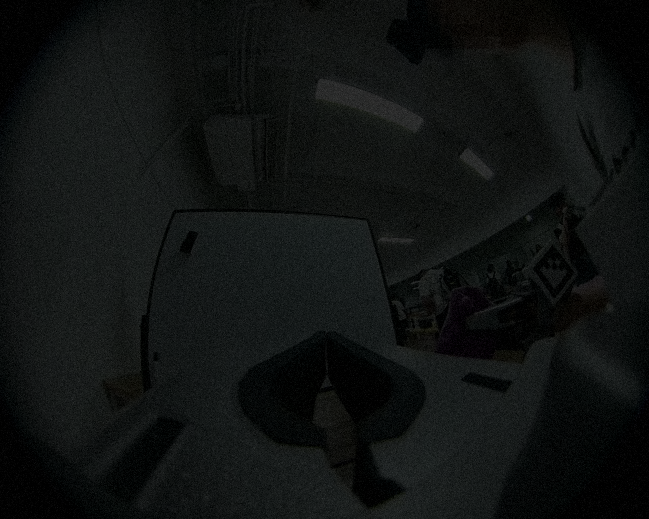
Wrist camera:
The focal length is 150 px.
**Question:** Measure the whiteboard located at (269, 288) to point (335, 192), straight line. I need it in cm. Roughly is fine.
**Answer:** 292

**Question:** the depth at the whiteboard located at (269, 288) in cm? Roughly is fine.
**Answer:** 64

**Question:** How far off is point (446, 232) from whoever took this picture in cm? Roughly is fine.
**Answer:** 387

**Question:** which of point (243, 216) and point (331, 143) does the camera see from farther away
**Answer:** point (331, 143)

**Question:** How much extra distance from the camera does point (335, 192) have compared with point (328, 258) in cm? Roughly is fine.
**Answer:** 233

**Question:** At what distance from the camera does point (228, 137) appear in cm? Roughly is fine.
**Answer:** 121

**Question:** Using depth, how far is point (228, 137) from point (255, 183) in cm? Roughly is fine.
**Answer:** 71

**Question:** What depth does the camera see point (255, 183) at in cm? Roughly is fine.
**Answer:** 186

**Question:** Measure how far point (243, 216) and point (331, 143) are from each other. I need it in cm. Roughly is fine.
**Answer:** 202

